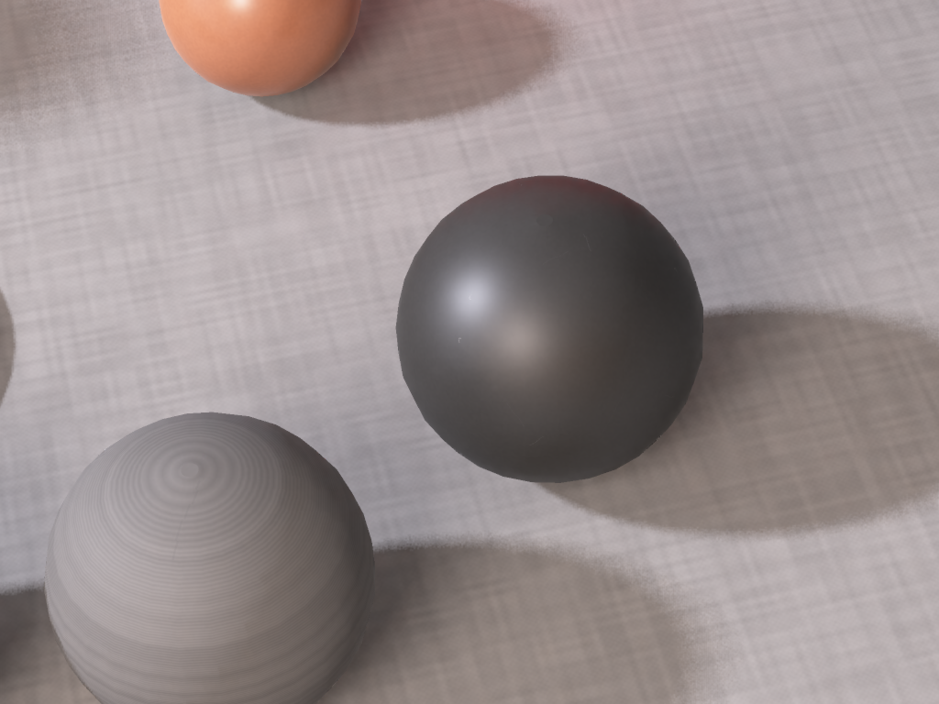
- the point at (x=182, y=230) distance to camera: 59.1 centimeters
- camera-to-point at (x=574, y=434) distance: 50.6 centimeters
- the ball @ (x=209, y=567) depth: 46.4 centimeters
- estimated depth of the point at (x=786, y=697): 50.3 centimeters
